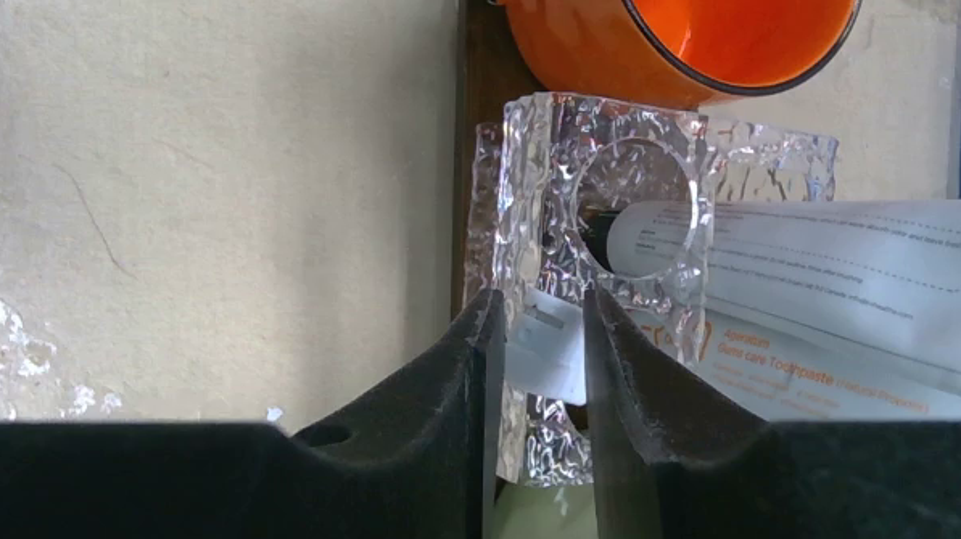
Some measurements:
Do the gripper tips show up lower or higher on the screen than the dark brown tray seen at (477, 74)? lower
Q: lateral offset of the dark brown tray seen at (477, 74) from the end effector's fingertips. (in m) 0.024 m to the left
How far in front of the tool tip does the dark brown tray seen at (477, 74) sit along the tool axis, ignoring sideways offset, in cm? 11.4 cm
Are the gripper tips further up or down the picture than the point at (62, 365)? up
